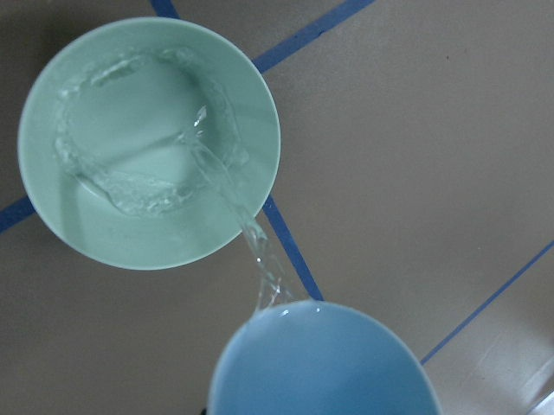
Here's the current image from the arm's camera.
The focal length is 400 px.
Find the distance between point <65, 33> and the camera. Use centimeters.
18.1

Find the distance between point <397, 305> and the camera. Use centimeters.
39.6

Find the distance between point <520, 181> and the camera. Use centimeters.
42.5

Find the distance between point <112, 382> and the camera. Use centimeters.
26.0

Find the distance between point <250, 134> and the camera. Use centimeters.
21.8

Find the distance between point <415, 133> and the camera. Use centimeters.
31.8

